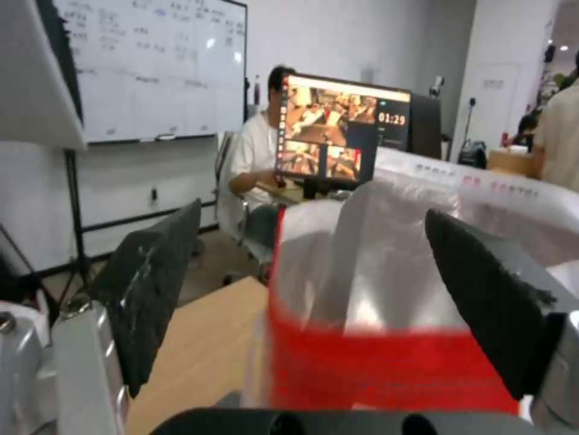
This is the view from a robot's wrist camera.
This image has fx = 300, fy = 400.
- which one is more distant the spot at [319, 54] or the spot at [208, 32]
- The spot at [319, 54].
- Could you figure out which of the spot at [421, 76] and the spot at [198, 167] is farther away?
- The spot at [421, 76].
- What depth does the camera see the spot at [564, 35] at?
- 422 centimeters.
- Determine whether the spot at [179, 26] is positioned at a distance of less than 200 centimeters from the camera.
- No.
